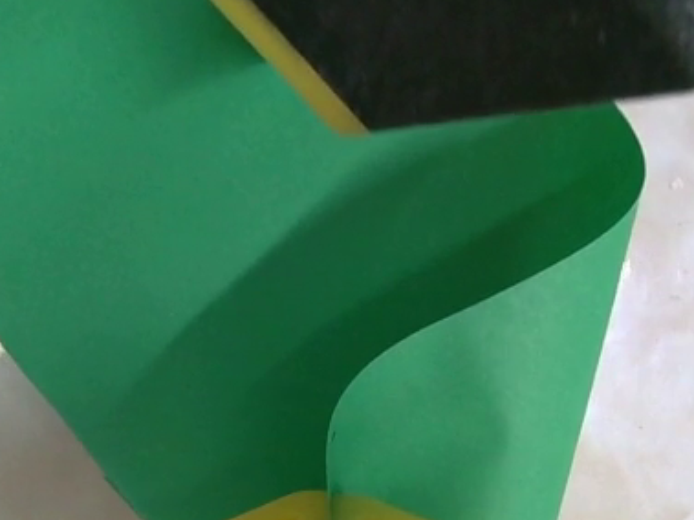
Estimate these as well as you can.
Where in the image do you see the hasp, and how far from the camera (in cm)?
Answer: not in the image
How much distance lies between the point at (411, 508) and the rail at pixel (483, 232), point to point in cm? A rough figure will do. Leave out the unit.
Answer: no rail in view
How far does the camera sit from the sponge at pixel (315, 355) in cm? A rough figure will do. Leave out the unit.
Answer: can't see any sponge
